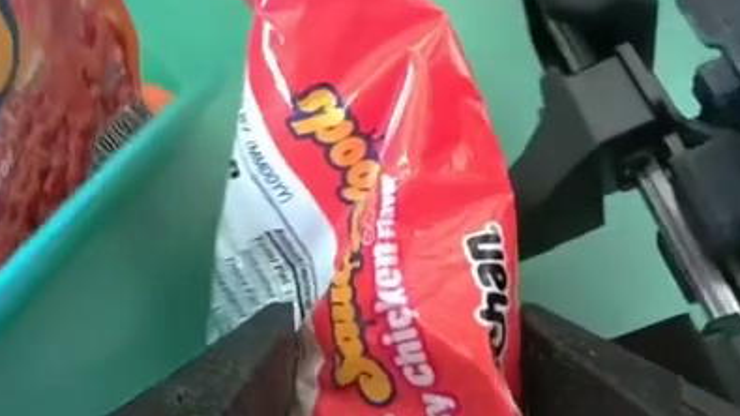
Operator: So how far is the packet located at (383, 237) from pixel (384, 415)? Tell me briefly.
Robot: Somewhere around 27 millimetres.
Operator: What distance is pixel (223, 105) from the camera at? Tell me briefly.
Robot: 183 millimetres from the camera.
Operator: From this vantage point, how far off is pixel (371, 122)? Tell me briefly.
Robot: Looks like 104 millimetres.
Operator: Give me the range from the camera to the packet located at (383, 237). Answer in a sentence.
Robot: I'd estimate 97 millimetres.
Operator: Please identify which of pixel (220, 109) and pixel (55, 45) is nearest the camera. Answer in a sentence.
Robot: It's pixel (55, 45).
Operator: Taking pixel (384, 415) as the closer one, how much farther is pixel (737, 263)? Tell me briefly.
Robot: Estimated 49 millimetres.
